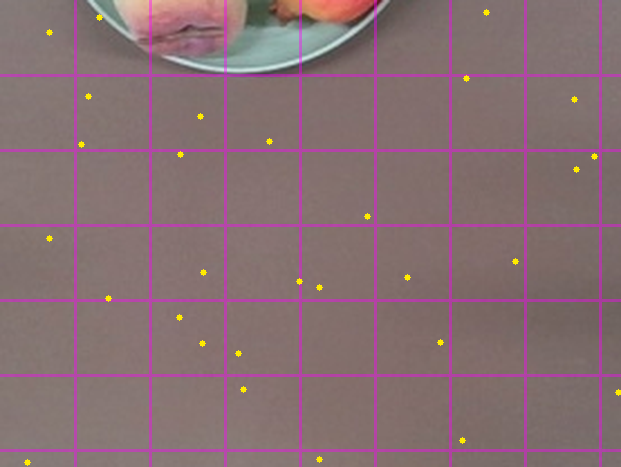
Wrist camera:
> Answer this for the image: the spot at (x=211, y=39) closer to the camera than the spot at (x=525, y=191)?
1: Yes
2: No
1
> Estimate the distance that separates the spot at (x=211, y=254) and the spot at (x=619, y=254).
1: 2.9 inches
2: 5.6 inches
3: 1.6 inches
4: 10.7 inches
4
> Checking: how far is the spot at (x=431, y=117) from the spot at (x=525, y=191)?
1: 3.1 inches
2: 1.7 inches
1
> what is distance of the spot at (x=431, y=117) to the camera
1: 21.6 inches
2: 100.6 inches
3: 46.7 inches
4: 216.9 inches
1
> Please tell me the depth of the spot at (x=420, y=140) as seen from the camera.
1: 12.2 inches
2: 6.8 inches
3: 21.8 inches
3
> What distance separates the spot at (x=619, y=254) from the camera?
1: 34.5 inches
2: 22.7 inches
2
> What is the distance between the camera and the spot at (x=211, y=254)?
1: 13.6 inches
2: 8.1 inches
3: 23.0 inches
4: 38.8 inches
3
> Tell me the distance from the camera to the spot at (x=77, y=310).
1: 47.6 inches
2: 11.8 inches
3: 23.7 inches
3
